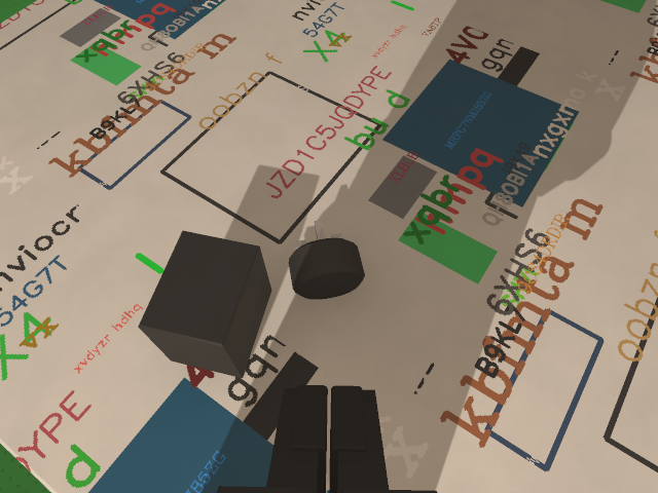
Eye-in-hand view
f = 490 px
Tell me the distance from the viewpoint to point (x=235, y=449). A rough figure will do. Answer: Roughly 0.25 meters from the viewpoint.
What is the depth value of the plug at (x=325, y=266)? A rough figure will do. Answer: The camera is 0.26 meters from the plug at (x=325, y=266).
I want to know how far the plug at (x=325, y=266) is from the block at (x=209, y=303). A rough figure will do. Answer: Around 0.06 meters.
Work out how far the block at (x=209, y=303) is from the camera's viewpoint. A rough figure will do. Answer: Approximately 0.23 meters.
How far off is point (x=402, y=34) from whoever took this picture? A rough figure will do. Answer: It's about 0.42 meters away.
Which has more distance from the camera: point (x=109, y=158) or point (x=173, y=430)? Answer: Point (x=109, y=158) is the more distant one.
Give me the range from the camera to point (x=583, y=139). A rough figure will do. Answer: The depth is 0.35 meters.
